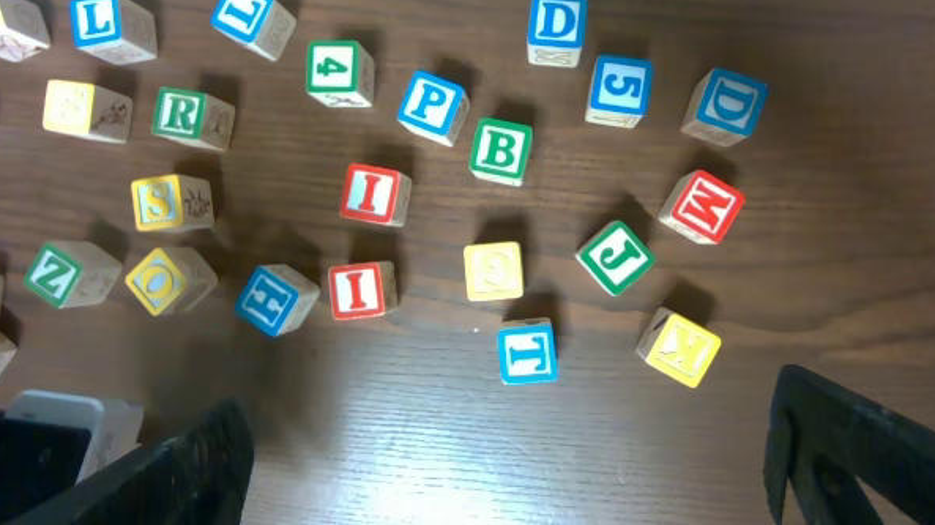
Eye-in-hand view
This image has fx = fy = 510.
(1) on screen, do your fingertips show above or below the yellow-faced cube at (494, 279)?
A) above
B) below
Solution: B) below
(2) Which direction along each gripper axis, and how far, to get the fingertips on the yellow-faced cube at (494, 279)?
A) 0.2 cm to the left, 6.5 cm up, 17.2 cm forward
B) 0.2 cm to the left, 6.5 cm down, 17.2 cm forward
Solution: B) 0.2 cm to the left, 6.5 cm down, 17.2 cm forward
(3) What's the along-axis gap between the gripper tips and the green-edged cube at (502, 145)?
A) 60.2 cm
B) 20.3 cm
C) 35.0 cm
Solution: B) 20.3 cm
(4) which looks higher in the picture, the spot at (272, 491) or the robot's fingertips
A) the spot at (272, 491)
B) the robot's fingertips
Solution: B) the robot's fingertips
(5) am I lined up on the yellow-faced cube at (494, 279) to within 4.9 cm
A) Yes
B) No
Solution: B) No
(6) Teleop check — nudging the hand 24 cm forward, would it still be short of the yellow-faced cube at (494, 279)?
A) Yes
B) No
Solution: B) No
